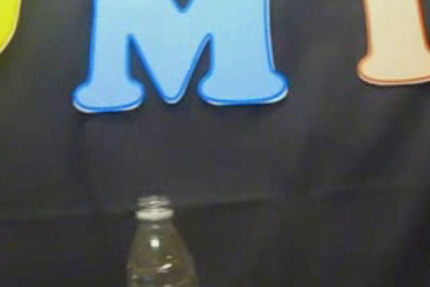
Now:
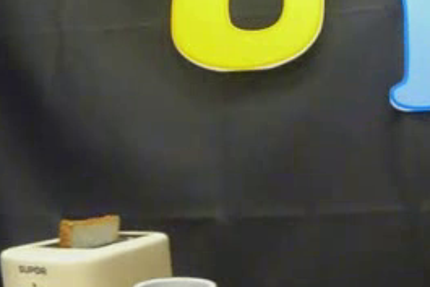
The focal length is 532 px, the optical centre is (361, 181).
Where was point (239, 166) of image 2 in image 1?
out of view
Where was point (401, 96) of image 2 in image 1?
[84, 97]
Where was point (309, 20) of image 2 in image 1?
[4, 22]
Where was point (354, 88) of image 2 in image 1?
[45, 90]
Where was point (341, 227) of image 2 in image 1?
[29, 234]
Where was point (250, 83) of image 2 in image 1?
out of view
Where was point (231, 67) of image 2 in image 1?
out of view
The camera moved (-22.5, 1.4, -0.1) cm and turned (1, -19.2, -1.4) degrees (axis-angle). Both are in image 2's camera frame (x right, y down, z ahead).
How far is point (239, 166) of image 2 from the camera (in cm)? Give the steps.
Same point in image 1: out of view, so can't triangulate
Depth ~ 84.9 cm
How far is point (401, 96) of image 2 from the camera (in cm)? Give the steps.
Same point in image 1: (84, 97)
Lens distortion: too large to triangulate
Depth ~ 85.2 cm
